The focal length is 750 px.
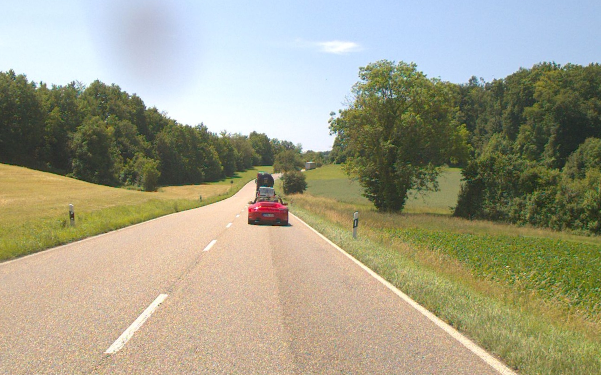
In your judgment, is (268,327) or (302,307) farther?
(302,307)

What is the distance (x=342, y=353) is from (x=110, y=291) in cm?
503

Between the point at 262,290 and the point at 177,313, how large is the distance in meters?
2.36

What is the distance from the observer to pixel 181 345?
7.46 metres

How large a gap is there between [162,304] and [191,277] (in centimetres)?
311

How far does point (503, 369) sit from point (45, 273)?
9.14 m

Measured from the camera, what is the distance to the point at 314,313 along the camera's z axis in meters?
9.55

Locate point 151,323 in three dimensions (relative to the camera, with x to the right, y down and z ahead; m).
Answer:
(-1.73, 1.50, 8.69)

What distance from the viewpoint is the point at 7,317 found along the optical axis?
28.7 feet

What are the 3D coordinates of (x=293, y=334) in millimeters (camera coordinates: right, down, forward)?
(-76, 1525, 8192)

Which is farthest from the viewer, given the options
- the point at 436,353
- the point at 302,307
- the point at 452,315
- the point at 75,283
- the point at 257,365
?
the point at 75,283

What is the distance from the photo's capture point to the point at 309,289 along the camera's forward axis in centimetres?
1178

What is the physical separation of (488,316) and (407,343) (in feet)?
5.58

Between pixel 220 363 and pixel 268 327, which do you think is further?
pixel 268 327

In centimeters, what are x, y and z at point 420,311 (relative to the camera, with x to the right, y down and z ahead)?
(156, 155, 985)

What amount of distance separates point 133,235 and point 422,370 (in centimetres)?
1845

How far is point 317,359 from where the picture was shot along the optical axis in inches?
274

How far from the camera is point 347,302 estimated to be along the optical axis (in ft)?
35.4

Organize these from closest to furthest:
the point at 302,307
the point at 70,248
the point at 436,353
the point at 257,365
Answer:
the point at 257,365 → the point at 436,353 → the point at 302,307 → the point at 70,248

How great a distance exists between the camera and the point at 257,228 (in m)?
30.4

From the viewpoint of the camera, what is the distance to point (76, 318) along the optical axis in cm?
881

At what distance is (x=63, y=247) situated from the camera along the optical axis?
61.6 feet
